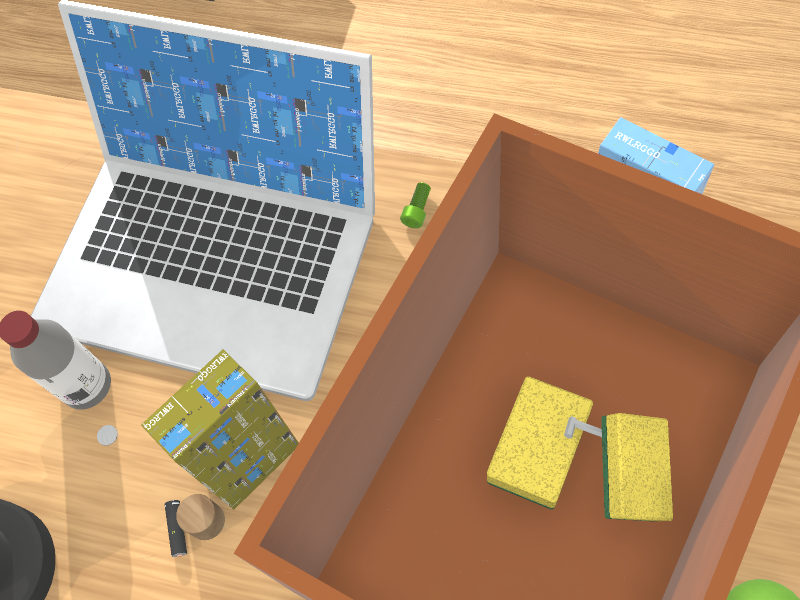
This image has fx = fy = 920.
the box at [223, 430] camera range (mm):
731
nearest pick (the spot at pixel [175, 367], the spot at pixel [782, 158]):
spot at pixel [175, 367]
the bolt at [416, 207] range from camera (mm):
954
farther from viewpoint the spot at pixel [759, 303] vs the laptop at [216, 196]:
laptop at [216, 196]
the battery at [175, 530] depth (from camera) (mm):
848
